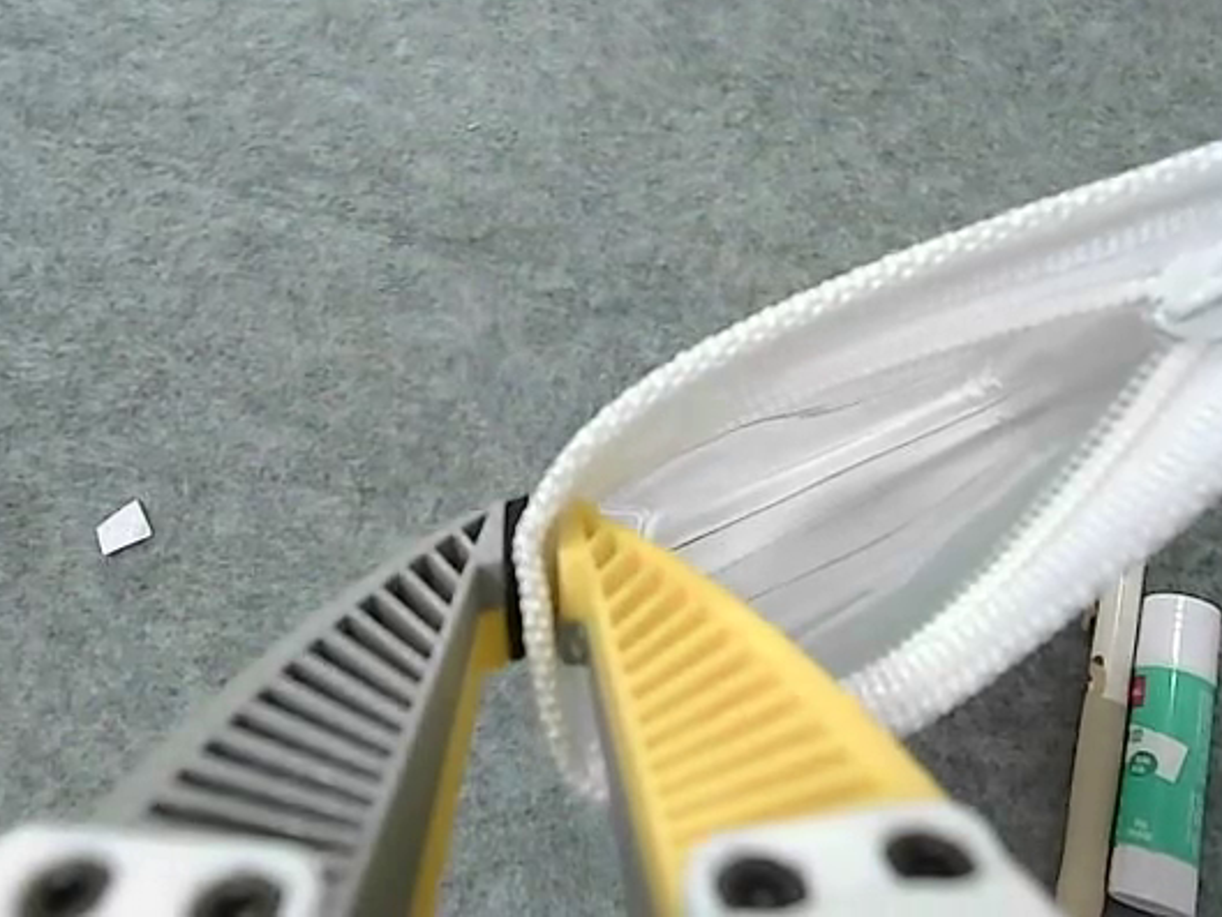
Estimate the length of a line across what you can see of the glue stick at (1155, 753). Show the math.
True size ≈ 2.1 cm
Endpoints: (1125, 751), (1208, 758)
Size in the image = √((1208 − 1125)² + (758 − 751)²) = 83 px
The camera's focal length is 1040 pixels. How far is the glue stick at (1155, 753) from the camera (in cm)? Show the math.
Distance = focal length × true size ÷ size in the image = 1040 × 2.1 ÷ 83 = 26.3 cm
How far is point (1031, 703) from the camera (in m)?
0.297
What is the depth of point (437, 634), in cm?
11.0
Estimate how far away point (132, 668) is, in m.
0.299
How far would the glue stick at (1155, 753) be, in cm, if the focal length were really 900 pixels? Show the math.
Distance = focal length × true size ÷ size in the image = 900 × 2.1 ÷ 83 = 22.8 cm
